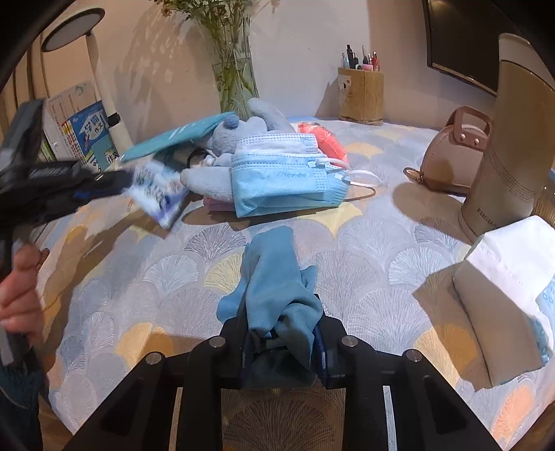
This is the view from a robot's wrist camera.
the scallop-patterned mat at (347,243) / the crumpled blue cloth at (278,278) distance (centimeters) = 7
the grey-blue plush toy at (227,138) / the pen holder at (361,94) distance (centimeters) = 29
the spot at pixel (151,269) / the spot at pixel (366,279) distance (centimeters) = 17
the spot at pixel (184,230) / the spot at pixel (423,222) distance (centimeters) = 22
